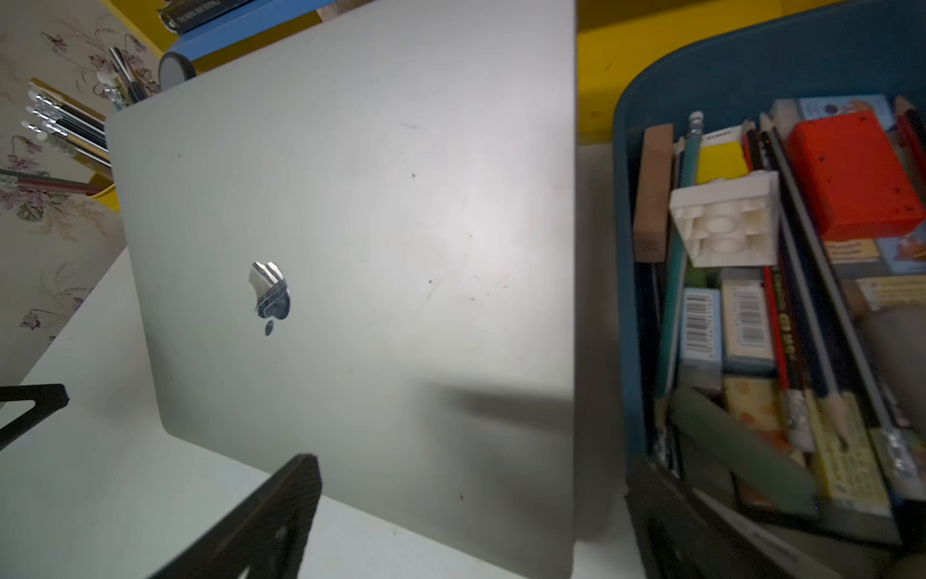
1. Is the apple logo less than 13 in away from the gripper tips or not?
yep
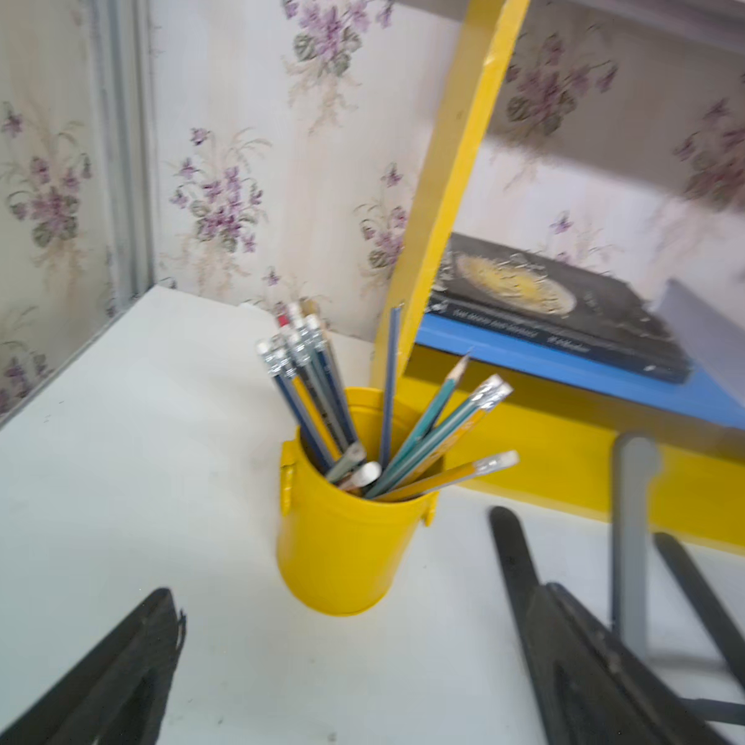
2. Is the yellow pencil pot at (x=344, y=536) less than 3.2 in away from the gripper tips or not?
nope
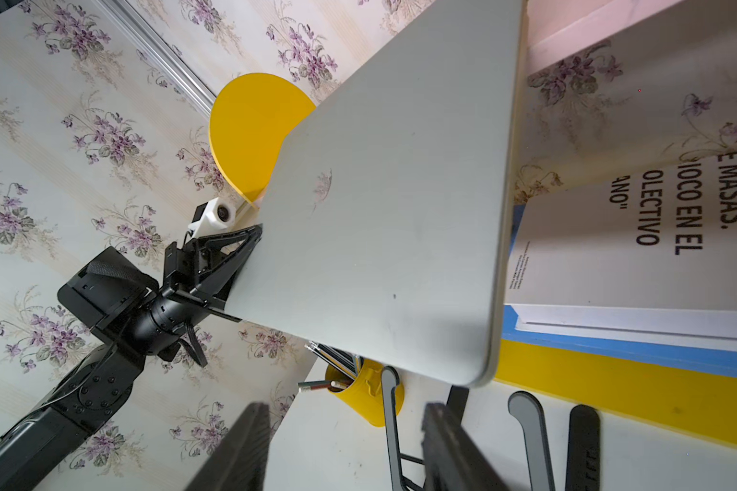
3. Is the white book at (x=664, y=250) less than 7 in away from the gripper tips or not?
nope
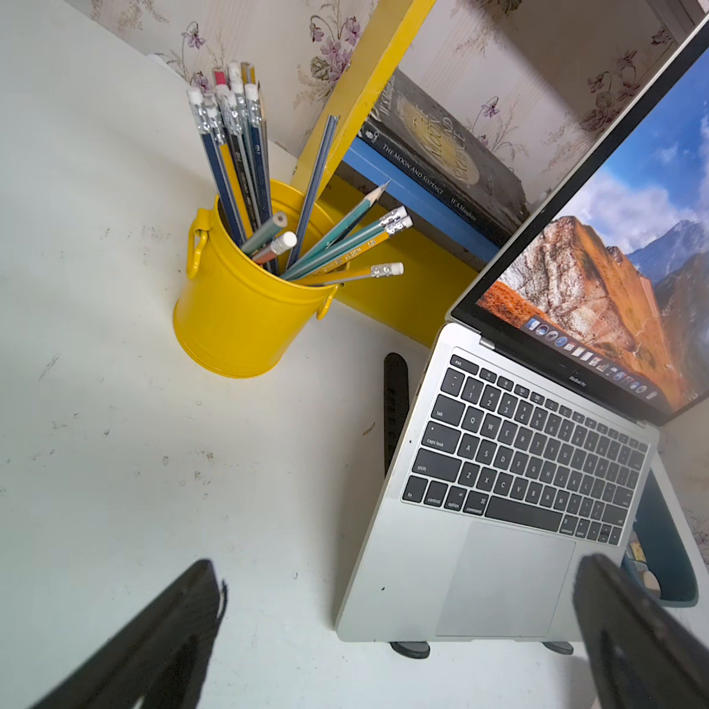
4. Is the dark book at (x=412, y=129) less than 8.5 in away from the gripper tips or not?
nope
